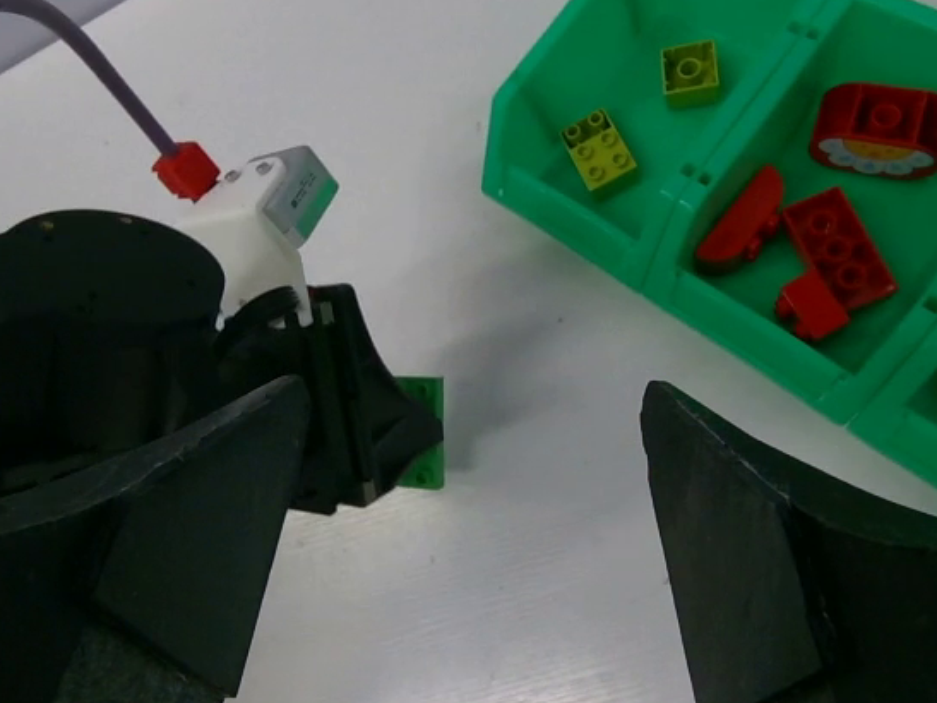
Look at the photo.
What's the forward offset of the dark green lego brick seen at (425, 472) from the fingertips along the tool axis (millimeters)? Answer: Something like 89 millimeters.
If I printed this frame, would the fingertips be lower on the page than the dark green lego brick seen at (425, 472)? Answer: No.
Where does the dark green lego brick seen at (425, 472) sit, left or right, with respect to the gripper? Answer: Left, as far as I can tell.
